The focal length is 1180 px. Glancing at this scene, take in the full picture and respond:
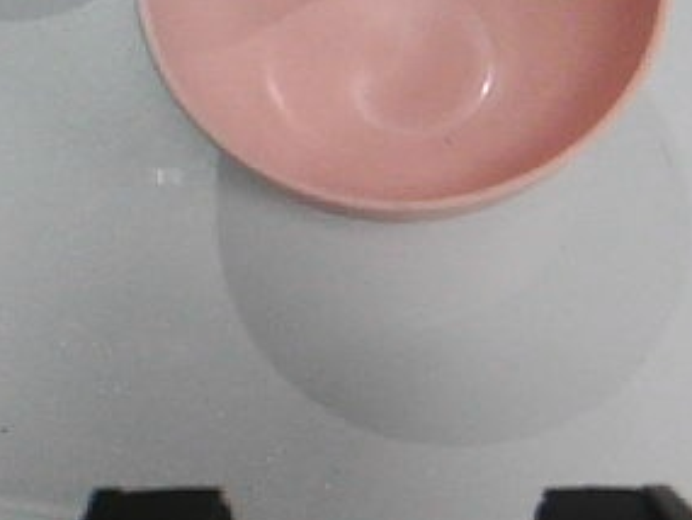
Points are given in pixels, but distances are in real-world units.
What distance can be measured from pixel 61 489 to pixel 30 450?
0.046 feet

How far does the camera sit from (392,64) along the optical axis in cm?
35.1

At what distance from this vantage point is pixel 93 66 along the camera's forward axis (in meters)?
0.36

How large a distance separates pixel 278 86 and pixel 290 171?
0.098 feet

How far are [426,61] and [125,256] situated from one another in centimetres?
10.4

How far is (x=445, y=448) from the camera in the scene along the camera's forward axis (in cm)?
32.2

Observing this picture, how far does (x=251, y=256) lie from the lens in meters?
0.34

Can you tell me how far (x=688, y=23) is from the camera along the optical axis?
0.36 metres

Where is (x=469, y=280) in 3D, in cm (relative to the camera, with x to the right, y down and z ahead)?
(3.5, 0.6, 33.7)

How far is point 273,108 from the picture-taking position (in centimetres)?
34.9

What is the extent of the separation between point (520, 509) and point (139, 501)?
227mm

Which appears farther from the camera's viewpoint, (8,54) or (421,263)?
(8,54)

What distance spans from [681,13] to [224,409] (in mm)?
182

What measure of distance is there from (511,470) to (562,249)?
0.07m

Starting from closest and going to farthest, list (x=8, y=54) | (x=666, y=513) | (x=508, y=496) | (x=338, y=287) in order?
(x=666, y=513)
(x=508, y=496)
(x=338, y=287)
(x=8, y=54)

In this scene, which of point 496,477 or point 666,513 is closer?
point 666,513

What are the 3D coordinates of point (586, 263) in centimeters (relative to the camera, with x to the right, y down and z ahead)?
(6.9, 0.1, 33.8)

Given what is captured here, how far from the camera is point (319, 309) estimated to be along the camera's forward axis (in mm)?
336

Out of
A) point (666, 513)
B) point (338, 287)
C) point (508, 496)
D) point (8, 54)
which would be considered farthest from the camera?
point (8, 54)

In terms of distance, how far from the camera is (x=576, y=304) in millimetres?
334

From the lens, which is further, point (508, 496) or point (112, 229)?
point (112, 229)

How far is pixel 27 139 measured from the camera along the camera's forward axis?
0.35 metres

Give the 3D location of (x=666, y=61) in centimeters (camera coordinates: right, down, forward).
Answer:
(9.7, -6.0, 35.6)
